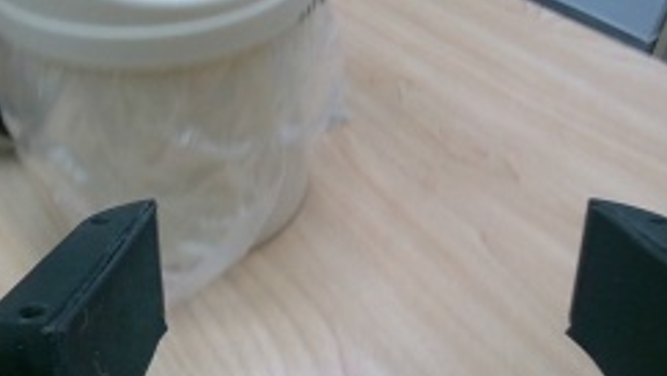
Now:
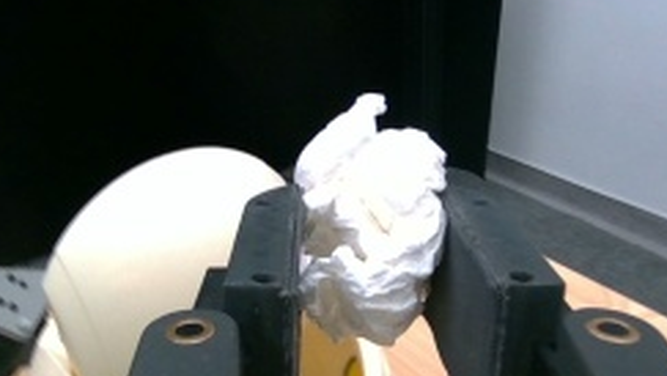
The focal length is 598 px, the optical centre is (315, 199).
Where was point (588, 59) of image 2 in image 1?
out of view
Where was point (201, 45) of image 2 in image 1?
out of view
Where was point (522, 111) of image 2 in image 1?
out of view
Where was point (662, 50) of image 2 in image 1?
out of view
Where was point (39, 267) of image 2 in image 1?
out of view
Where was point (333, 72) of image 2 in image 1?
out of view
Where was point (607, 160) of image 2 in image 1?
out of view
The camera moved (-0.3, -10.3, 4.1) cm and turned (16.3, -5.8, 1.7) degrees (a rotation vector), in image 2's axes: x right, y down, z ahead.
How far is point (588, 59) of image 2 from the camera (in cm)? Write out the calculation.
Match in image 1: out of view, so can't triangulate
Estimated depth ≈ 155.2 cm
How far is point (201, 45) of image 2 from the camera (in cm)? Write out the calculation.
Match in image 1: out of view, so can't triangulate
Estimated depth ≈ 133.9 cm
